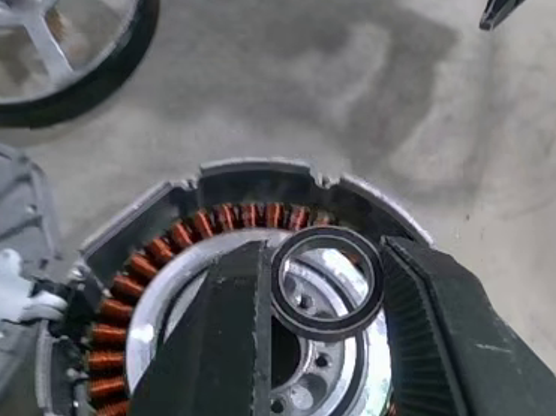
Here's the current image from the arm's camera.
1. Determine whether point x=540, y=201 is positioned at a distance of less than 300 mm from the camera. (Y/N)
Y
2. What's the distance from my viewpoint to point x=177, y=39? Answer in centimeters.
21.3 cm
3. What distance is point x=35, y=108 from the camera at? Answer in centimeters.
17.6 cm
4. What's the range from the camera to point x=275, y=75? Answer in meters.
0.206 m
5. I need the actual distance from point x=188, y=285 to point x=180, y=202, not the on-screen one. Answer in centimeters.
2.3 cm
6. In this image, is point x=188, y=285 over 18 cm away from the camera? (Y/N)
N
